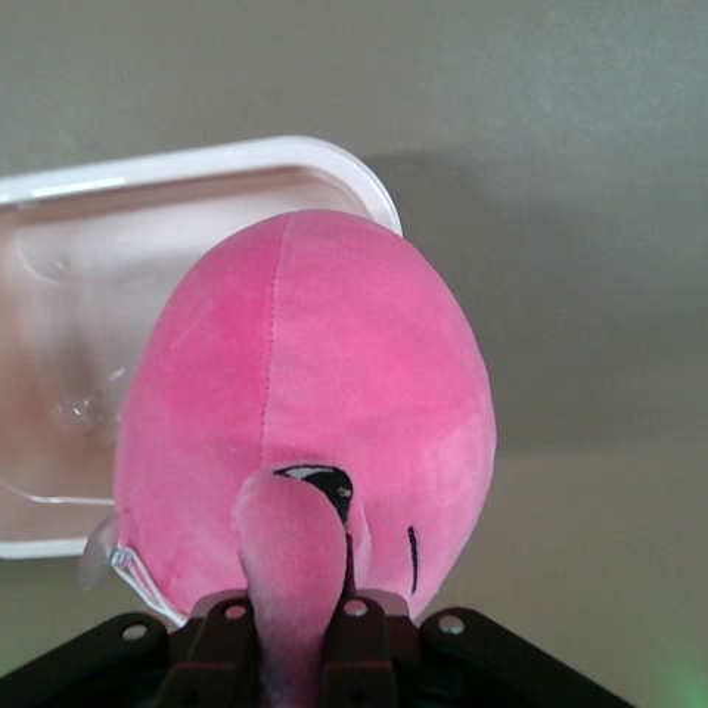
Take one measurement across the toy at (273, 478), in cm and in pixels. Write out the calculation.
Actual size ≈ 14.8 cm
Endpoints: (165, 612), (437, 278)
Size in the image = √((437 - 165)² + (612 - 278)²) = 431 px
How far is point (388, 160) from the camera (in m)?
0.426
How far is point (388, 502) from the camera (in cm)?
17.3
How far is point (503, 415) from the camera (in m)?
0.485
